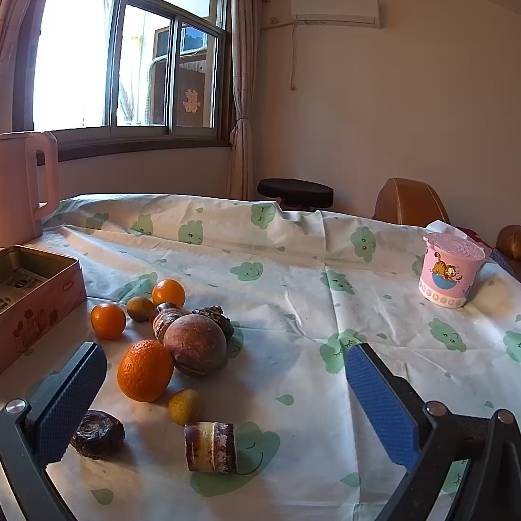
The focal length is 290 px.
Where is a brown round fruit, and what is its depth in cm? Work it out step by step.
Pixel: (197, 343)
Edge pixels: (182, 316), (210, 373)
Size in pixels = sqrt((210 - 182)^2 + (373 - 316)^2) = 64 px
Physical size: about 4.8 cm
Depth = focal length * physical size / size in pixels = 290 * 4.8 / 64 = 21.8 cm
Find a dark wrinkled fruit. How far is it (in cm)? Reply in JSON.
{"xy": [100, 435], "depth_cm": 14.1}
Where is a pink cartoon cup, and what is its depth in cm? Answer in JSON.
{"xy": [453, 260], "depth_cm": 29.5}
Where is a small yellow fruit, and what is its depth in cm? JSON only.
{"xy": [186, 407], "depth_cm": 16.9}
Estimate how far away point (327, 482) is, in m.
0.131
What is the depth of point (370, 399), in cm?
8.2
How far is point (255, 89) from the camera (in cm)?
220.8
